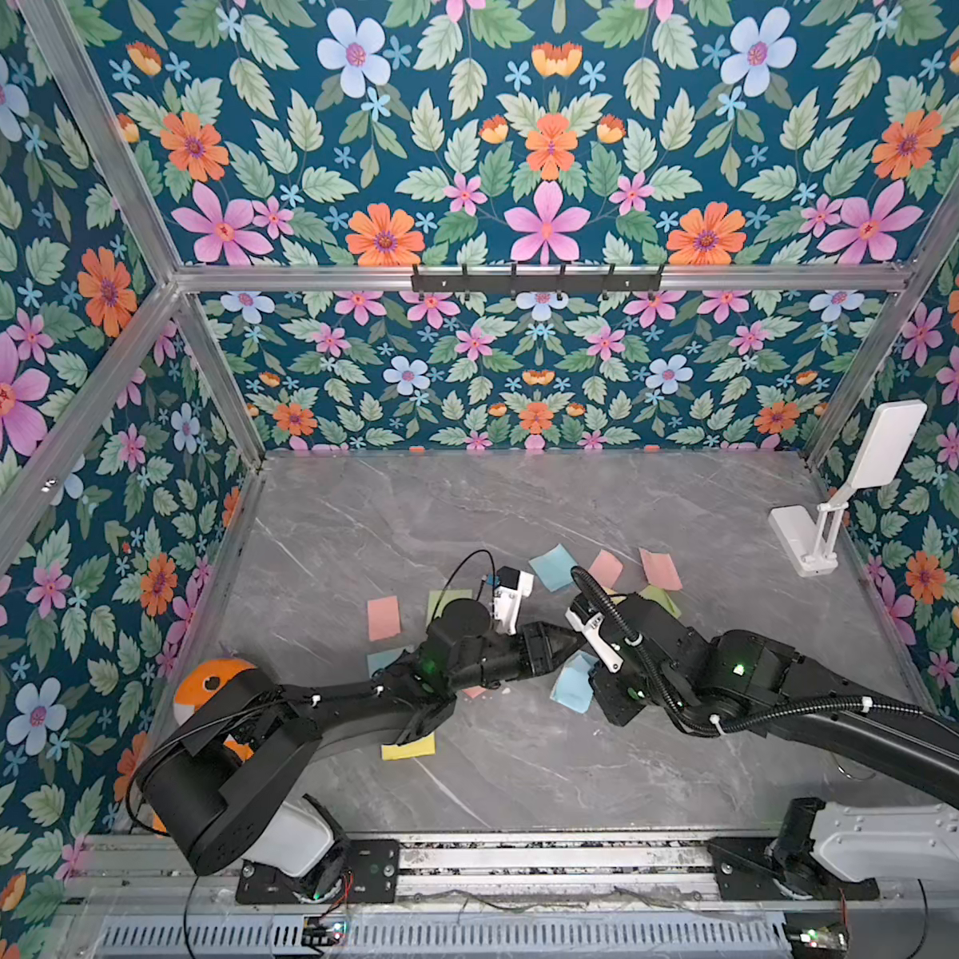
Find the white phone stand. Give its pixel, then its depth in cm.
(805, 537), 106.2 cm
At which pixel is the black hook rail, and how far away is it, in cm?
(465, 284), 93.5 cm
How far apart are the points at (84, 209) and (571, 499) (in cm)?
87.7
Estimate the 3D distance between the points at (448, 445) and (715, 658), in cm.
82.8
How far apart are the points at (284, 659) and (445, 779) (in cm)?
32.5
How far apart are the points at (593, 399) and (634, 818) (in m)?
0.74
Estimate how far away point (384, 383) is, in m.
1.12
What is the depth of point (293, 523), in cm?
111.6
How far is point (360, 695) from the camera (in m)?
0.57
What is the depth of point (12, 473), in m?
0.67
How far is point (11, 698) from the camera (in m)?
0.68
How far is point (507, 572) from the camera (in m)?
0.79
